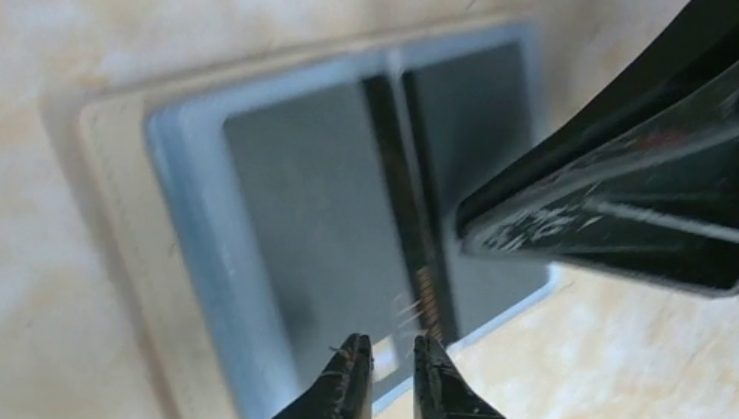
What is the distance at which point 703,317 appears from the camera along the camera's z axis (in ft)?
1.01

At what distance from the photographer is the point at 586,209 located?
173 millimetres

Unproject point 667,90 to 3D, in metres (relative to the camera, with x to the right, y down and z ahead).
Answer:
(0.072, -0.029, 0.157)

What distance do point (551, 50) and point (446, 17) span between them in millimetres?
48

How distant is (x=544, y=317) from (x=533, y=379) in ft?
0.08

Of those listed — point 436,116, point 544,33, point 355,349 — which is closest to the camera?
point 355,349

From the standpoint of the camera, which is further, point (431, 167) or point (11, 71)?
point (431, 167)

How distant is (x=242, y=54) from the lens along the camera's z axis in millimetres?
167

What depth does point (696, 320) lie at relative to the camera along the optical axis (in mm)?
306

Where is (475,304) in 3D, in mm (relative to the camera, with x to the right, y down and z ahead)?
(35, 32, 213)

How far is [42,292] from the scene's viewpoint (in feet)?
0.48

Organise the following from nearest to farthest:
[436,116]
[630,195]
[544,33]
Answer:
[630,195]
[436,116]
[544,33]

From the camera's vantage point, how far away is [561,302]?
249 mm

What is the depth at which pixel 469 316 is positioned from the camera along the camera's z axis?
0.21m

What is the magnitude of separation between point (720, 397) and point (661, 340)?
7.6cm

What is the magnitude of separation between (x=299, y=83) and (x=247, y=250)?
4.4 cm

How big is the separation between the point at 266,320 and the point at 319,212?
3.1 centimetres

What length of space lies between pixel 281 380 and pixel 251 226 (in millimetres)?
43

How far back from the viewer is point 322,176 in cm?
17.3

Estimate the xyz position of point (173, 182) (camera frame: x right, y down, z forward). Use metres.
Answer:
(-0.047, -0.006, 0.158)

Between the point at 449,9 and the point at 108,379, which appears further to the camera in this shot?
the point at 449,9

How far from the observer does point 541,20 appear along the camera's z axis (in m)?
0.22

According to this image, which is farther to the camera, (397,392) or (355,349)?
(397,392)
